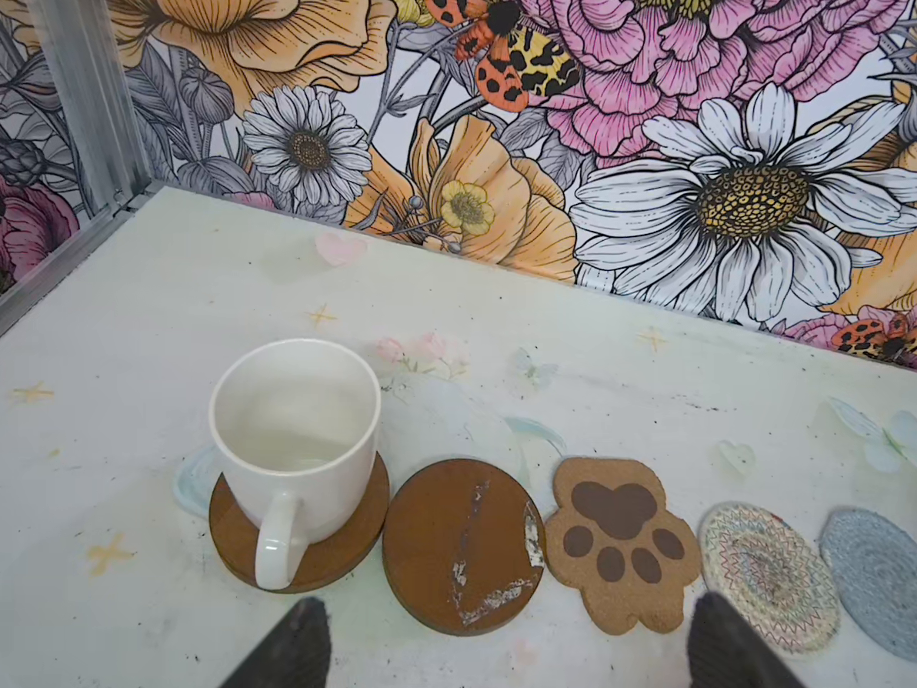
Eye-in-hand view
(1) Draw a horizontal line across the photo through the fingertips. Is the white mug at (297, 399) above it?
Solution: Yes.
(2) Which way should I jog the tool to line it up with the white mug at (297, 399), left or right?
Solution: Left.
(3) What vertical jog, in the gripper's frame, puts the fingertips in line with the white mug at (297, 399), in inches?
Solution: 3.2 in down.
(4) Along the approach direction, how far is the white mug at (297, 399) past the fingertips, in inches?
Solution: 7.8 in.
